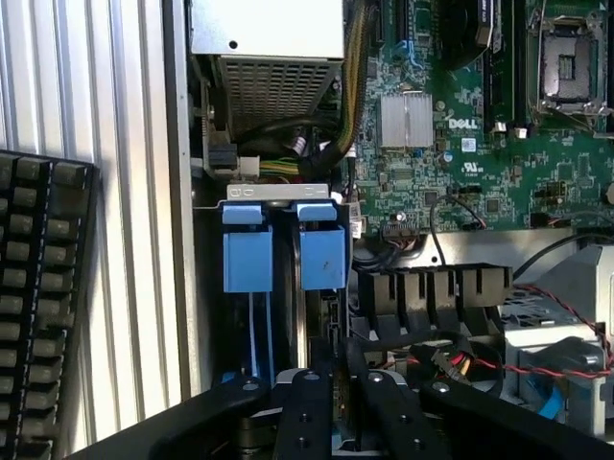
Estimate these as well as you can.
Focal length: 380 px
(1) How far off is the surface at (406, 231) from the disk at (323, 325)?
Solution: 163 mm
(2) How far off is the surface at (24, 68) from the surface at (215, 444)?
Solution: 335 mm
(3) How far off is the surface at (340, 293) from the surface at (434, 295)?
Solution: 93 mm
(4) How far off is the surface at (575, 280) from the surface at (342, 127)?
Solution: 205 mm
